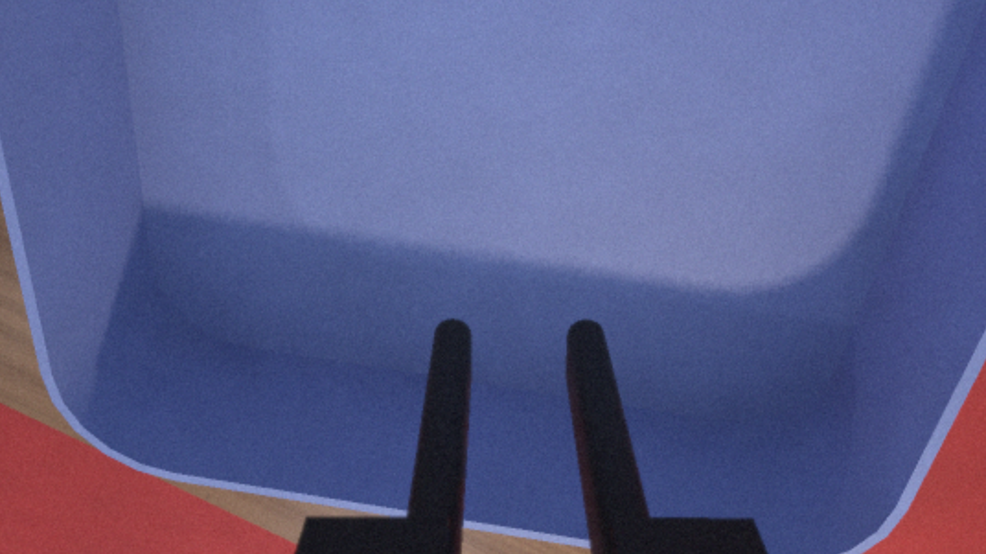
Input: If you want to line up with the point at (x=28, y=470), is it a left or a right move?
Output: left
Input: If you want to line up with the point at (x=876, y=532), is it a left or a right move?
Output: right
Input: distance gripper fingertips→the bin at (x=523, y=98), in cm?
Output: about 12.5 cm
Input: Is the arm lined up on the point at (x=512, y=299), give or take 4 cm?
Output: no
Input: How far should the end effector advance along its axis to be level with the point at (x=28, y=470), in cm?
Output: about 18.5 cm
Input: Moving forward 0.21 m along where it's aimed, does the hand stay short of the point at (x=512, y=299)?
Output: no
